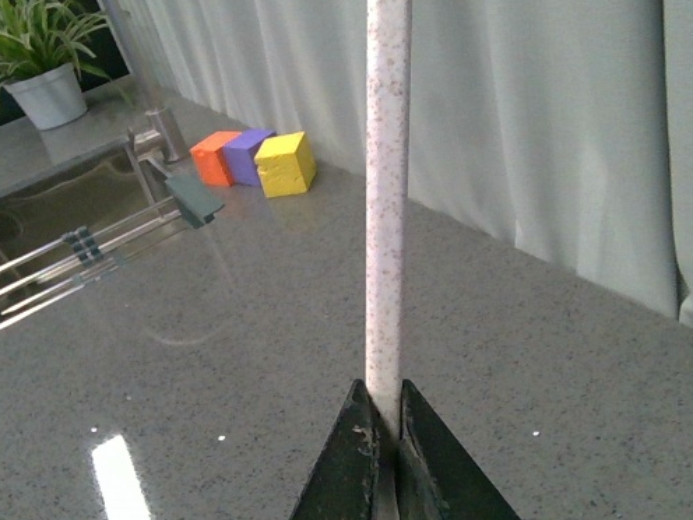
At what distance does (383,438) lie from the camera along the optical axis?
0.093 metres

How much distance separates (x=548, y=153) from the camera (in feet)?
1.482

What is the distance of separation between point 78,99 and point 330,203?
3.559 feet

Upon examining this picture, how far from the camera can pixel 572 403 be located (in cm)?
38.0

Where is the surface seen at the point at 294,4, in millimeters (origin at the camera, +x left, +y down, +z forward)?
(65, -314, 687)

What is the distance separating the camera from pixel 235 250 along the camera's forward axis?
2.227 feet

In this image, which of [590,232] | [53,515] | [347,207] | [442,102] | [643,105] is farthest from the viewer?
[347,207]

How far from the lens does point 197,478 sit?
39.7cm

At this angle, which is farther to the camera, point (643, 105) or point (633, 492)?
point (643, 105)

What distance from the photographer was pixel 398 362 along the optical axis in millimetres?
92

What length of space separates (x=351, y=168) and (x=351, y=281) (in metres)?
0.259

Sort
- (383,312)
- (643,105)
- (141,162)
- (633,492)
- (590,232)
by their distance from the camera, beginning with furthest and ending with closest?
(141,162), (590,232), (643,105), (633,492), (383,312)

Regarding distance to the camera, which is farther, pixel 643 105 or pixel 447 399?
pixel 447 399

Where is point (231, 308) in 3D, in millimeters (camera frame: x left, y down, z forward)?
(121, 50, 576)

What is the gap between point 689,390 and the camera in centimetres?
36.7

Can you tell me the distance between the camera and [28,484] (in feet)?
1.419

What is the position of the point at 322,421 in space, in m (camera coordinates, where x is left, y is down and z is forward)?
(0.019, 0.121, 0.415)

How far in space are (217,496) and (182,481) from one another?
3.5 centimetres

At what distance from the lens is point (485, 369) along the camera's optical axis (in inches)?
16.66

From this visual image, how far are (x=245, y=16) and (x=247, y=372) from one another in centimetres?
57.9

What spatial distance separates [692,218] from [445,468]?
352 mm

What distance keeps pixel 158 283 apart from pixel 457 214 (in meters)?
0.358

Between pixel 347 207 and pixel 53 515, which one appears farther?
pixel 347 207
